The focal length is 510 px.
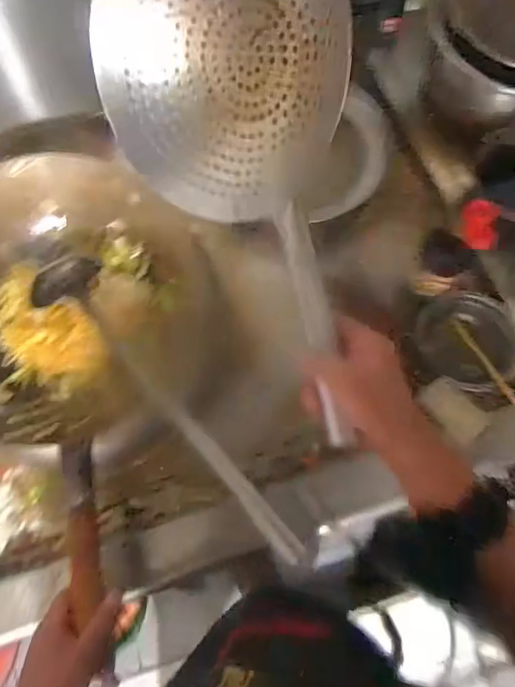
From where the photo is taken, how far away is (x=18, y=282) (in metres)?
0.71

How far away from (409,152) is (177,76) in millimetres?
417

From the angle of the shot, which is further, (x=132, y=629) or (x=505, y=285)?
(x=132, y=629)

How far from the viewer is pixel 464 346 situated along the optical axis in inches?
29.92

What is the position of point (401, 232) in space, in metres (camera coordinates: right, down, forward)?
(0.213, -0.167, 0.756)

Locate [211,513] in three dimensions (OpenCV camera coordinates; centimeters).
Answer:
(-6.4, 23.0, 70.8)

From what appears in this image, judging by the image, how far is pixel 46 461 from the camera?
0.70 metres

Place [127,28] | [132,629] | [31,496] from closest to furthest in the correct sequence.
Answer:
1. [127,28]
2. [31,496]
3. [132,629]

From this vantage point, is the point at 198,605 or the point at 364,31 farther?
the point at 198,605

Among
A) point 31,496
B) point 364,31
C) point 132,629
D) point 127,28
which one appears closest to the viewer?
point 127,28

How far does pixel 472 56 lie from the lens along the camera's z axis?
717 millimetres

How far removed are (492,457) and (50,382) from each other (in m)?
0.61

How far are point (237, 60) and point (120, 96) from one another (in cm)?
13.7

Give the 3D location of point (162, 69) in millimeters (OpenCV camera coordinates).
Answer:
(-104, -301, 530)

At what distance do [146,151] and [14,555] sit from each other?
1.800 ft

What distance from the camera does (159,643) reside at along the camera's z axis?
1.23m

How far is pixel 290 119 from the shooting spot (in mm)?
496

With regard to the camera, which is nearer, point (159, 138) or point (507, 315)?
point (159, 138)

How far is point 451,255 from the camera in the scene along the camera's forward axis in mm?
668

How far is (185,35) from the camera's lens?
514mm

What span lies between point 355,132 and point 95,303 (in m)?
0.50

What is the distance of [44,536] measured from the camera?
688 mm

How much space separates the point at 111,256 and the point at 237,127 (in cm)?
28.9
